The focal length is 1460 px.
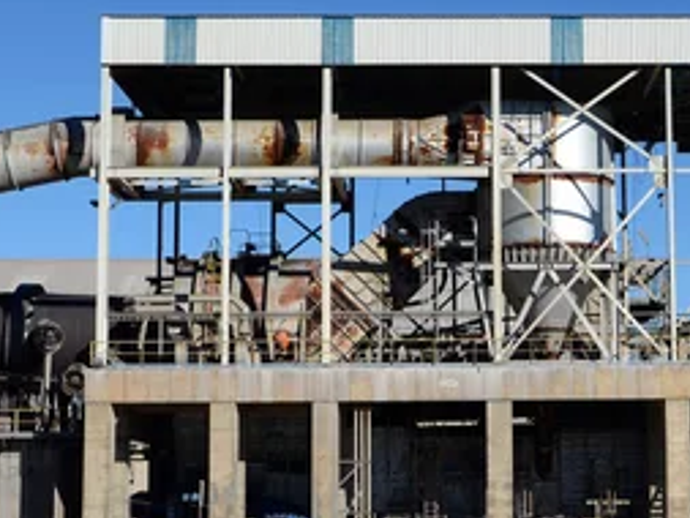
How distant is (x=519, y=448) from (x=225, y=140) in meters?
11.5

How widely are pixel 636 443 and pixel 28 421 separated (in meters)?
16.2

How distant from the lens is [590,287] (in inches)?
1387

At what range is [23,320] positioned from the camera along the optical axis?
132 ft

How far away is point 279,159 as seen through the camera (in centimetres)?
3600

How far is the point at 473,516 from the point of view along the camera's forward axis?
38994mm

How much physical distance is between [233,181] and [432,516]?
10051 mm

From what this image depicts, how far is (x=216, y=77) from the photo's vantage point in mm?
37465

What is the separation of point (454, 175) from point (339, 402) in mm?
6071

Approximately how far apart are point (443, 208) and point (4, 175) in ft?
35.9

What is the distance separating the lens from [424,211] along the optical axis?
38.1 meters

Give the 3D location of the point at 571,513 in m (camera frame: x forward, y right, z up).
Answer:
(39.03, 6.10, -6.91)

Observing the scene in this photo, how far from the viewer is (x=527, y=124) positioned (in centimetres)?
3584

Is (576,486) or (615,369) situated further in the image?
(576,486)

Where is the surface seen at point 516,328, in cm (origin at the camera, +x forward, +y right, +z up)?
(3459, 409, -166)

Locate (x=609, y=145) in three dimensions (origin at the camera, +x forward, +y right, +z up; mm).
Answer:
(36809, 6735, 2894)

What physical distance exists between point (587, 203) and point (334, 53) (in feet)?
23.4

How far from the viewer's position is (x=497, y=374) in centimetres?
3305

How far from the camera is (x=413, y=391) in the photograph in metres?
33.2
